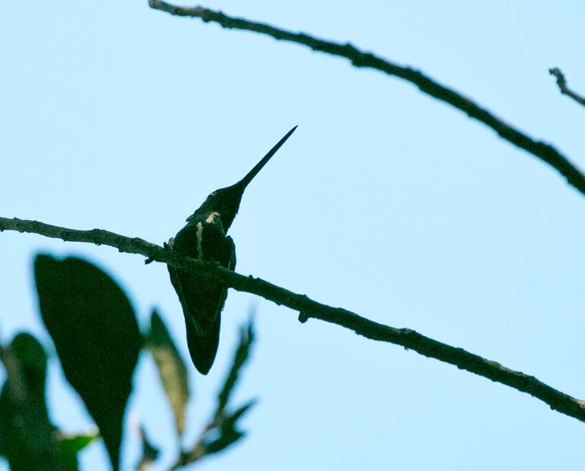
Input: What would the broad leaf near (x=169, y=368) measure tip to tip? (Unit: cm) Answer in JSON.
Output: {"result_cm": 4.8}
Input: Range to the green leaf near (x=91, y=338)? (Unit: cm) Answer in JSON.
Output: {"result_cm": 39.6}
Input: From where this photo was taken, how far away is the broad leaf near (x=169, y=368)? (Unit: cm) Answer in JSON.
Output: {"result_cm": 41.0}
